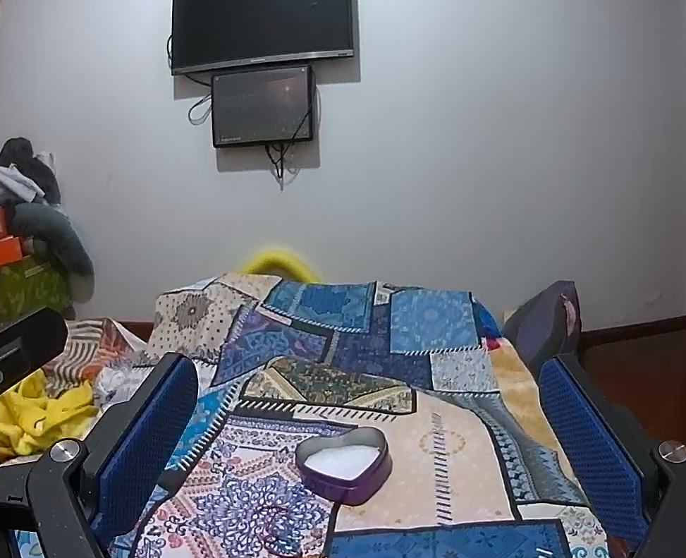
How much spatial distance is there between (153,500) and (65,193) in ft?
6.012

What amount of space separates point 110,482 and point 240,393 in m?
0.543

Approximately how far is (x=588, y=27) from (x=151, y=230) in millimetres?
2069

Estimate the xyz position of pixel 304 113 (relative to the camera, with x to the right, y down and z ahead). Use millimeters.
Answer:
(-144, -602, 1510)

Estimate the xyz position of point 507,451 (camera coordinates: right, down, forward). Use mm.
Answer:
(183, 199, 445)

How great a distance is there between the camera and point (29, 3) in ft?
4.705

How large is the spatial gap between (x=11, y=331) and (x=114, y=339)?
3.371 ft

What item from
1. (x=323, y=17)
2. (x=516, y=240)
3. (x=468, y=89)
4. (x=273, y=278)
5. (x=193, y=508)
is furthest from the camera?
(x=516, y=240)

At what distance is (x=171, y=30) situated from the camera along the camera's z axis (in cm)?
142.3

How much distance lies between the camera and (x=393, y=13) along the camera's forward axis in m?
1.443

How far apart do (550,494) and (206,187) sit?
162.7cm

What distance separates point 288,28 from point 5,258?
1.421 metres

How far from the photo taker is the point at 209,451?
474mm

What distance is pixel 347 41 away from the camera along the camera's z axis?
56.16 inches

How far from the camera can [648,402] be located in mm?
1342

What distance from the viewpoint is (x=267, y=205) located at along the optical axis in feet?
5.540

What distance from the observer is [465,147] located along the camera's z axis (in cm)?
158.5

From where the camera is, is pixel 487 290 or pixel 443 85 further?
pixel 487 290

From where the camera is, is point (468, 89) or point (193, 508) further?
point (468, 89)

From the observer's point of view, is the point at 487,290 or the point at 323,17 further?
the point at 487,290

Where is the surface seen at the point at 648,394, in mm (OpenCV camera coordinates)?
(1209, 495, 1387)

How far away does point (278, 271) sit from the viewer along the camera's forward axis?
1743 millimetres

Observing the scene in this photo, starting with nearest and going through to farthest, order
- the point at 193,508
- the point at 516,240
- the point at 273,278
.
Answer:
the point at 193,508, the point at 273,278, the point at 516,240
